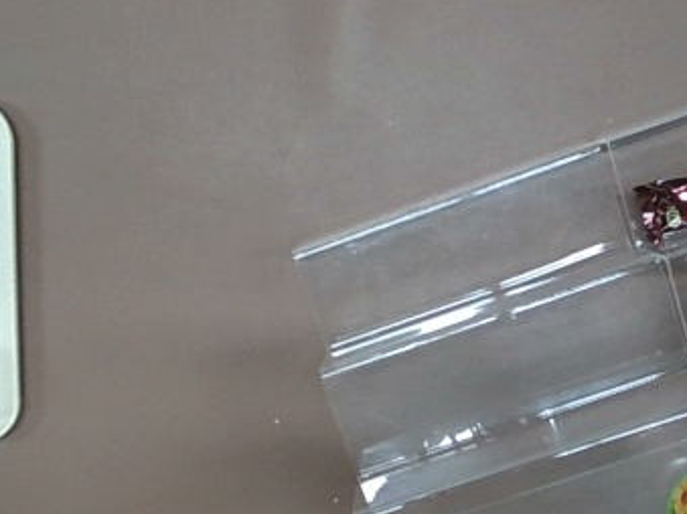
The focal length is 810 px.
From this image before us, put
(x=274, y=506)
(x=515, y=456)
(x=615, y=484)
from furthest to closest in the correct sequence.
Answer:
1. (x=274, y=506)
2. (x=515, y=456)
3. (x=615, y=484)

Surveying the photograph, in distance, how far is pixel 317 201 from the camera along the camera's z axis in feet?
1.928

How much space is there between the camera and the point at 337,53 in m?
0.579

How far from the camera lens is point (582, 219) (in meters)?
0.567

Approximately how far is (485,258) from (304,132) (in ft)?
0.516

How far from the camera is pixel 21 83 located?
1.989ft

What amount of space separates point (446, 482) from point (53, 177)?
0.360 metres

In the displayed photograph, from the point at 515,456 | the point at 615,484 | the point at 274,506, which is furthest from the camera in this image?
the point at 274,506

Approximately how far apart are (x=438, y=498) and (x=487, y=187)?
228mm

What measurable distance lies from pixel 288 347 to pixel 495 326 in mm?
153

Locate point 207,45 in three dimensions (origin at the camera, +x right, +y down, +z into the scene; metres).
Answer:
(-0.095, -0.149, 0.588)

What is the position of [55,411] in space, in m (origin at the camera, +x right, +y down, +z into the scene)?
(-0.219, 0.119, 0.618)

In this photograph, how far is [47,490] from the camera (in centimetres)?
62.3

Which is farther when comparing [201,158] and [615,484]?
[201,158]

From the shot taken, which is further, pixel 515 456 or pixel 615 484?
pixel 515 456

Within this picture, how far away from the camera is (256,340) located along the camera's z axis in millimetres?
600

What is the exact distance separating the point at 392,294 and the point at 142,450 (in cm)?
22.6

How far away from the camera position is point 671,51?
55.9 cm

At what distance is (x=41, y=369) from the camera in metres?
0.617

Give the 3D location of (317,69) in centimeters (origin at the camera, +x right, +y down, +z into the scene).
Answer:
(-1.8, -13.2, 58.2)

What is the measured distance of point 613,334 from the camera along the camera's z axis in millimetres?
574

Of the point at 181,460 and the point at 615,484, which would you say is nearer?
the point at 615,484

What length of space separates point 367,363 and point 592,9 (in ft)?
0.957
